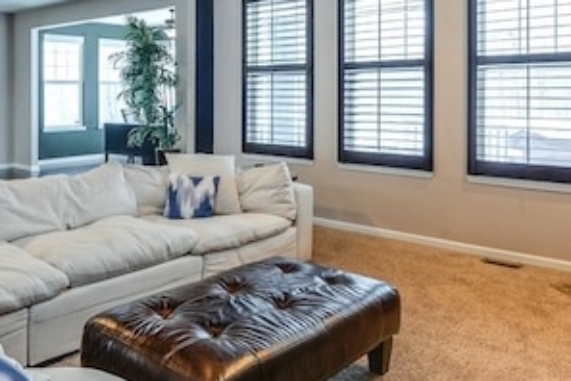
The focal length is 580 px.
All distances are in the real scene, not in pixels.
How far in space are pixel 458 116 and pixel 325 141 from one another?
1.29 metres

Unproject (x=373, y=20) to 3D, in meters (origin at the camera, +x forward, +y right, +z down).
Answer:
(5.13, 0.78, -1.53)

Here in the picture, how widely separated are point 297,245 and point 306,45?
7.16ft

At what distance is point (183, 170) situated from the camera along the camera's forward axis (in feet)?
13.9

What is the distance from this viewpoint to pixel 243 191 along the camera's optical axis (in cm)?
430

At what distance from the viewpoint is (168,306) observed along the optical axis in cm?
238

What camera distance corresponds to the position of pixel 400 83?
5.07m

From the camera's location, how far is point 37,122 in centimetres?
866

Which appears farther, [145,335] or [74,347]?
[74,347]

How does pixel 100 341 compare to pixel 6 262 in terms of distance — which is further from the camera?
pixel 6 262

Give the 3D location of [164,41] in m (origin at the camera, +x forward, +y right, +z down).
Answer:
(6.35, -1.39, -1.70)

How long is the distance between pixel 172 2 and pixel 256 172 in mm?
3015

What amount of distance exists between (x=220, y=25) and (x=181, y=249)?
3.44 m

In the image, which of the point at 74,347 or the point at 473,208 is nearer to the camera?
the point at 74,347

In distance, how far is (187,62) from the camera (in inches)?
242

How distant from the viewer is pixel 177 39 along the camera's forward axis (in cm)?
624

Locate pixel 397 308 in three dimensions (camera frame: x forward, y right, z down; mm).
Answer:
(2779, 484, 510)

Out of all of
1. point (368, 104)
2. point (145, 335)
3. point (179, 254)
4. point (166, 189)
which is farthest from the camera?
point (368, 104)

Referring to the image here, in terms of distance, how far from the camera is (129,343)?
2117mm

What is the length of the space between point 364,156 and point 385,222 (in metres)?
0.60

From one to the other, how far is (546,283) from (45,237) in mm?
3253

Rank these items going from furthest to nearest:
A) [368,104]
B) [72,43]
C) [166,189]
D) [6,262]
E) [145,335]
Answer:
[72,43]
[368,104]
[166,189]
[6,262]
[145,335]

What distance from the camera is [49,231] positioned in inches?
131
